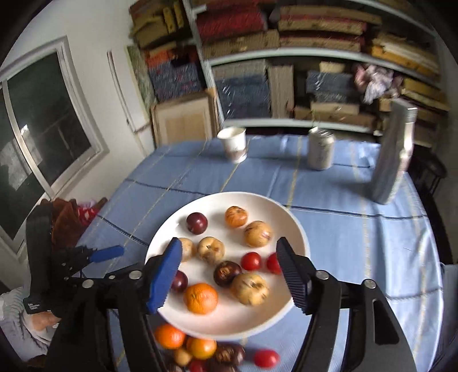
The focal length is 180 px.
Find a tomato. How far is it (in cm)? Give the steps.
Position in the image: (250, 261)
Opposite edges: (240, 261), (261, 261)
Size in pixels = 261 - 240 = 21 px
Real size ~ 2.9 cm
Depth = focal length * real size / size in pixels = 180 * 2.9 / 21 = 24.9 cm
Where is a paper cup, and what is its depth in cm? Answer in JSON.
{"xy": [232, 137], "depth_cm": 42.3}
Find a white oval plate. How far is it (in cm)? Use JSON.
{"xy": [232, 320], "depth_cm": 19.1}
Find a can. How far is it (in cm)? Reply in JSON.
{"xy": [322, 141], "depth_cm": 33.5}
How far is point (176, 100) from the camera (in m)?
1.263
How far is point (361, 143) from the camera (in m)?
0.392
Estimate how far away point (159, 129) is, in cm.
141.5
